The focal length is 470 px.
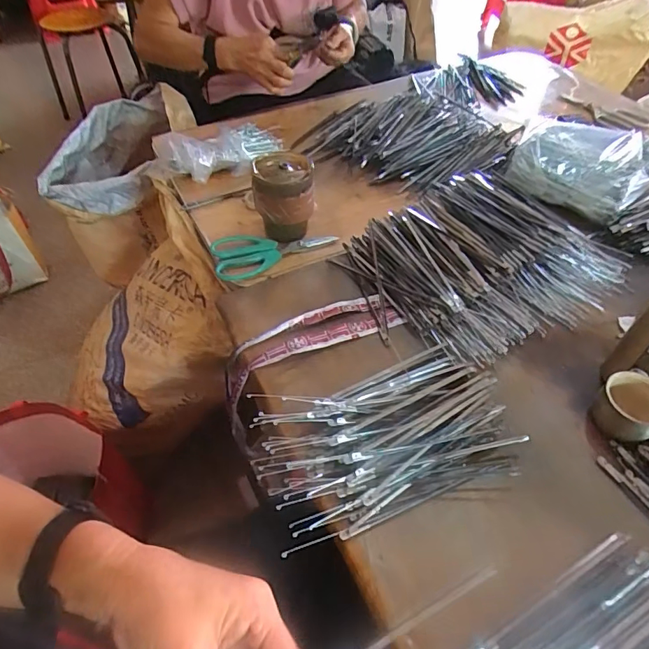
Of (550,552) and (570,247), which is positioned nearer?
(550,552)

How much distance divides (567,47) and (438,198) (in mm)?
1042

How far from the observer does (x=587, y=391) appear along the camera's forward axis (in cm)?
53.2

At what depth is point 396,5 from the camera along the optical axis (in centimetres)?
207.5

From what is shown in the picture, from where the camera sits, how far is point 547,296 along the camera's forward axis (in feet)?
1.94

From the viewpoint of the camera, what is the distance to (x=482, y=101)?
1.00 metres

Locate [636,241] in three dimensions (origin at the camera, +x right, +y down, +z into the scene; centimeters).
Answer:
(44.5, -11.8, 66.5)

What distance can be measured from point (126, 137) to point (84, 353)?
0.53 meters

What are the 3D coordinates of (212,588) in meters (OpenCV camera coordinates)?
(-0.063, 0.150, 0.265)

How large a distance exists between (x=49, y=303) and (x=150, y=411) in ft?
2.61

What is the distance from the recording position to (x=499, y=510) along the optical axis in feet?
1.46

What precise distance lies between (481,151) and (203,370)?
61.9 centimetres

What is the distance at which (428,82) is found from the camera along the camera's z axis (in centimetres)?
107.4

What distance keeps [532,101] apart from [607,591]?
99.0 centimetres

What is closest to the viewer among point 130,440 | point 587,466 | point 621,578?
point 621,578

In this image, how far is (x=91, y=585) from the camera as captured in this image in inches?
10.29

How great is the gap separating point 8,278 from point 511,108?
1404 millimetres

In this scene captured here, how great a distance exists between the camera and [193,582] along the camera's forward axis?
10.36 inches

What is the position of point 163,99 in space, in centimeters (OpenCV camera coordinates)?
(-34.8, -48.8, 101.2)

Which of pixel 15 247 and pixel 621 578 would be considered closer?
pixel 621 578

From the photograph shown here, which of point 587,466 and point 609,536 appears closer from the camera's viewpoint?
point 609,536

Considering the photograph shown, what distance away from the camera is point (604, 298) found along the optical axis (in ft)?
1.97

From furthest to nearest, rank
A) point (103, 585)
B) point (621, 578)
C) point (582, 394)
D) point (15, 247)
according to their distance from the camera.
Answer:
point (15, 247), point (582, 394), point (621, 578), point (103, 585)
